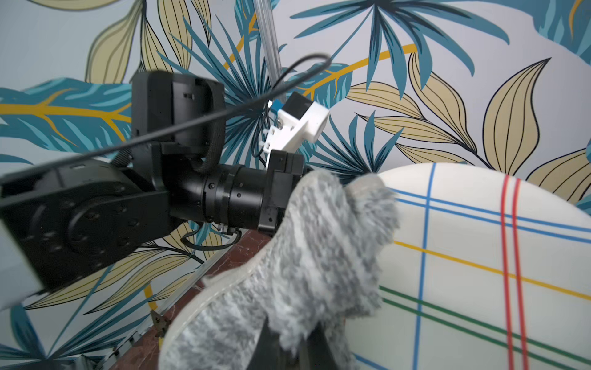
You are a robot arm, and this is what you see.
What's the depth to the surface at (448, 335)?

About 15.0 cm from the camera.

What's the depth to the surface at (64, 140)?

About 34.8 cm from the camera.

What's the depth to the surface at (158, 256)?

About 51.9 cm from the camera.

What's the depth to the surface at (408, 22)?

About 41.9 cm from the camera.

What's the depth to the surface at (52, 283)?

About 12.3 cm from the camera.

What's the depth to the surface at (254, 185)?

About 18.6 cm from the camera.

